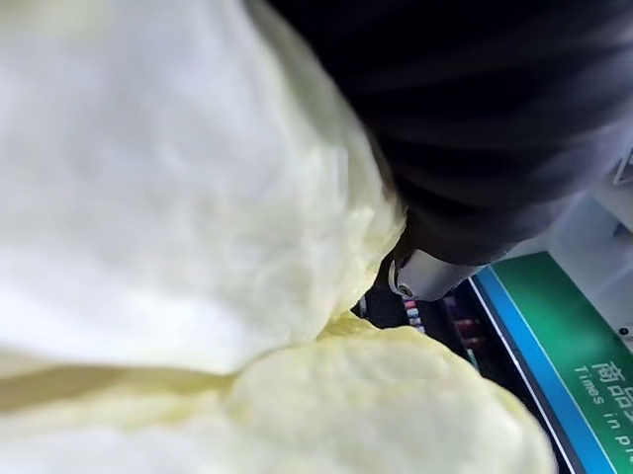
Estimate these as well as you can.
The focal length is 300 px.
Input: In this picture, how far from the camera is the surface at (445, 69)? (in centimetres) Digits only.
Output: 8.4
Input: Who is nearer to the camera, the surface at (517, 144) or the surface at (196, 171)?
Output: surface at (196, 171)
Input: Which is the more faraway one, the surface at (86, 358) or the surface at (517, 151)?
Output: surface at (517, 151)
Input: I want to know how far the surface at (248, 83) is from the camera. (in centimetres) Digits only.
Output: 6.0
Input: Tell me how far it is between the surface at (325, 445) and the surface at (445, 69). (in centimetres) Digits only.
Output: 10.8
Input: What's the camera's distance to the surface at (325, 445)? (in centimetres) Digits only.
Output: 8.0
